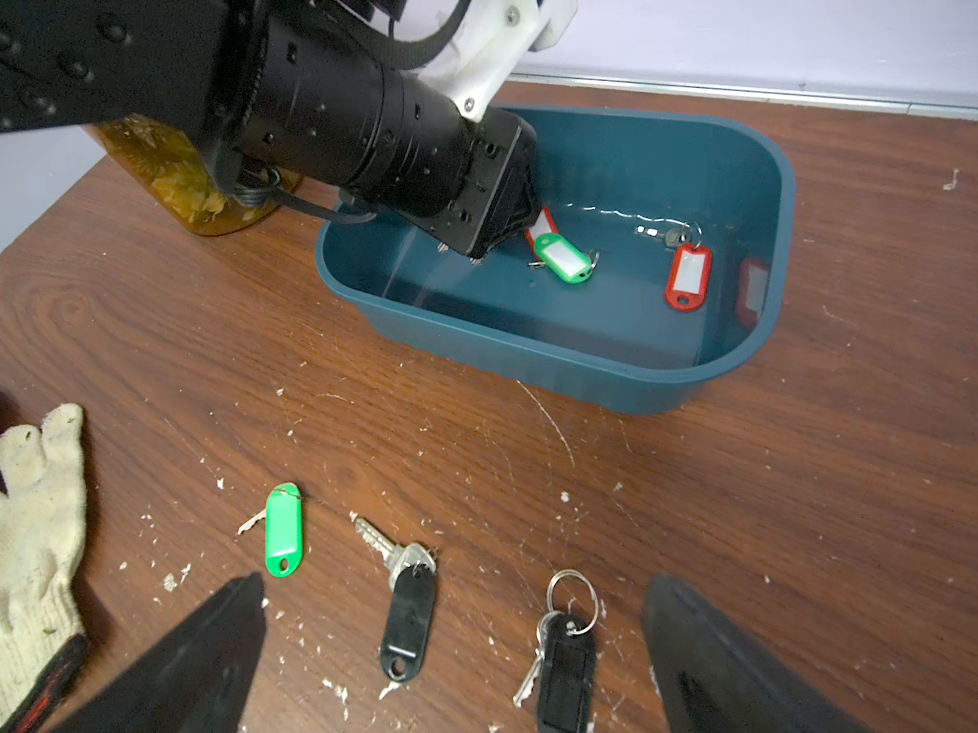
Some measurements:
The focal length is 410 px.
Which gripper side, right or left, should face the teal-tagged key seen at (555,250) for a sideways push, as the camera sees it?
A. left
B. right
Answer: B
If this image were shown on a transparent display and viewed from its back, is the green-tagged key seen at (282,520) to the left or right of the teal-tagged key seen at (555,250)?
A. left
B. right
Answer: B
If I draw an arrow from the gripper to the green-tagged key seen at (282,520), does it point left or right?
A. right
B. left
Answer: B
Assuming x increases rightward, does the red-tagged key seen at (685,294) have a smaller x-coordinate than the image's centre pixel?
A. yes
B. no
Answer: B
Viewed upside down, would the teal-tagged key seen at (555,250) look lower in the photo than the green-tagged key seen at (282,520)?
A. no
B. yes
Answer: B
